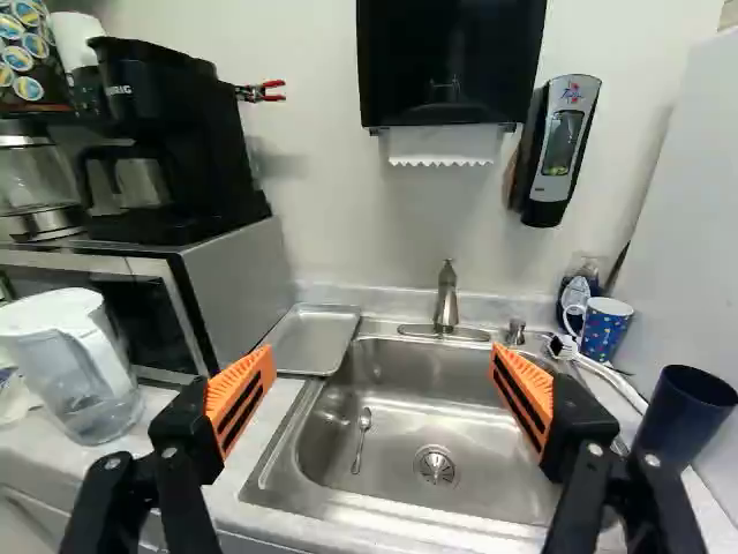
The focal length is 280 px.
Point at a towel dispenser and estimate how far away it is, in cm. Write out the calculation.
Location: (442, 62)
Edge pixels: (358, 64), (536, 64)
Apparent span = 536 − 358 = 178 px
Real span ≈ 28.7 cm
Depth = focal length × real span ÷ apparent span = 280 × 28.7 ÷ 178 = 45.1 cm
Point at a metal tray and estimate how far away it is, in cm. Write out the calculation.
Location: (311, 339)
Edge pixels: (264, 338), (350, 341)
Apparent span = √((350 − 264)² + (341 − 338)²) = 86 px
Real span ≈ 23.4 cm
Depth = focal length × real span ÷ apparent span = 280 × 23.4 ÷ 86 = 76.2 cm
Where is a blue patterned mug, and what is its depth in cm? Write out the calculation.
Location: (608, 316)
Edge pixels: (580, 350), (606, 298)
Apparent span = √((606 − 580)² + (350 − 298)²) = 58 px
Real span ≈ 13.8 cm
Depth = focal length × real span ÷ apparent span = 280 × 13.8 ÷ 58 = 66.6 cm
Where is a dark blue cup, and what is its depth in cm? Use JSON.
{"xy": [690, 404], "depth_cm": 36.2}
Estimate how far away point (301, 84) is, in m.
0.672
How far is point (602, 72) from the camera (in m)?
0.554
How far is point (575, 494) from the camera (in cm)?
8.9
